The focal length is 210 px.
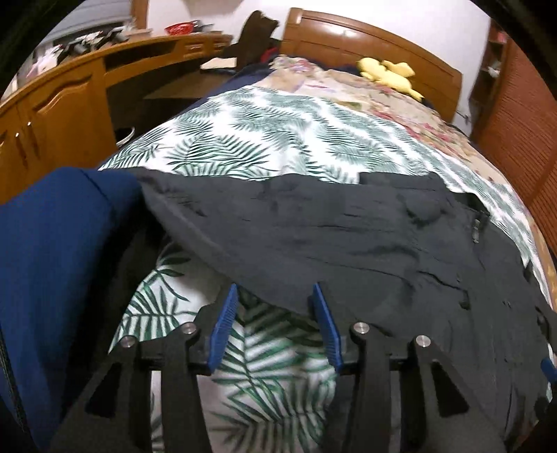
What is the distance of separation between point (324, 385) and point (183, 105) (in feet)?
3.328

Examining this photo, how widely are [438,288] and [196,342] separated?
0.765 feet

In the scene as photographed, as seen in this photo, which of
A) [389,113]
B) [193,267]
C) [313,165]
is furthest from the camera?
[389,113]

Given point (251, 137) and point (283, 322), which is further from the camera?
point (251, 137)

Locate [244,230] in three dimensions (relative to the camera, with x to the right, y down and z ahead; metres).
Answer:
(-0.026, -0.001, 0.174)

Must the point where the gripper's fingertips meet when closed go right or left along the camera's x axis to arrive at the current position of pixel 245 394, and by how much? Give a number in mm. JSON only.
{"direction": "left", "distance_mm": 21}

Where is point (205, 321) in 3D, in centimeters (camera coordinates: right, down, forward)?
(-2.9, 3.6, 7.8)

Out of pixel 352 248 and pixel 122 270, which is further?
pixel 352 248

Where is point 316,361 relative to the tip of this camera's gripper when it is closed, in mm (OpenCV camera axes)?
(30, 62, 6)

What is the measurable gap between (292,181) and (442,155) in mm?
659

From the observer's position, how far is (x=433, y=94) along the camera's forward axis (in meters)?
1.034

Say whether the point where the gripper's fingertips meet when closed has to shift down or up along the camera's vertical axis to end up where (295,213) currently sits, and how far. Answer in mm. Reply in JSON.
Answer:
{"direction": "up", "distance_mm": 52}

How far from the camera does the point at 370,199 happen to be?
8.48 inches

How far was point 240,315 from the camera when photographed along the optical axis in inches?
6.00

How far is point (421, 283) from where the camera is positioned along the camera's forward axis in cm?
18.0

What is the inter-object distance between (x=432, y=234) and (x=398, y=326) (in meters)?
0.164

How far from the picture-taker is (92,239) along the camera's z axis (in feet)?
0.312

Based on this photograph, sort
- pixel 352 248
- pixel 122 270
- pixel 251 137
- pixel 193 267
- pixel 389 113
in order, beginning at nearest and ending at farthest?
pixel 122 270 → pixel 193 267 → pixel 352 248 → pixel 251 137 → pixel 389 113

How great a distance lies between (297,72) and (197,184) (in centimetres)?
110.4

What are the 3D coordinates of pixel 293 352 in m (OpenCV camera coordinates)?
(0.012, 0.089, 0.140)

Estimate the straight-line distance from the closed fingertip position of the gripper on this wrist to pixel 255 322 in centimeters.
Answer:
4.1

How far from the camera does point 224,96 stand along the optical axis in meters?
0.517

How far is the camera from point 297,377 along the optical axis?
12.8 cm

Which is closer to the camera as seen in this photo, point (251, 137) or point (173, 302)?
point (173, 302)

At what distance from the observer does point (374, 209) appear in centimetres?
20.6

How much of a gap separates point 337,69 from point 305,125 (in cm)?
109.4

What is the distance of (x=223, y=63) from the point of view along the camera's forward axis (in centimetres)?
97.3
